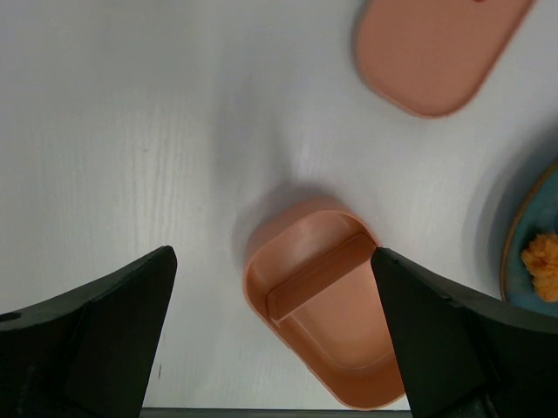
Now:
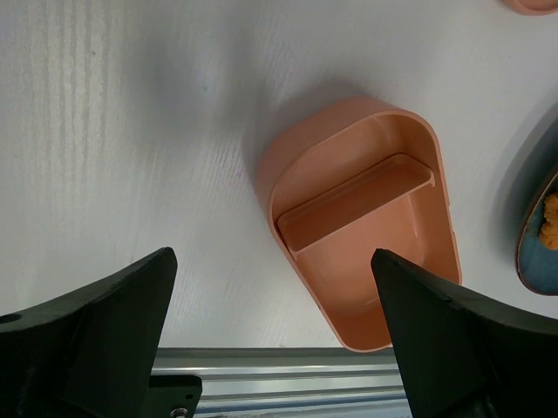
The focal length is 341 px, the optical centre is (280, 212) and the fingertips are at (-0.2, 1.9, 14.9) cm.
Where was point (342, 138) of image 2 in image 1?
[304, 227]
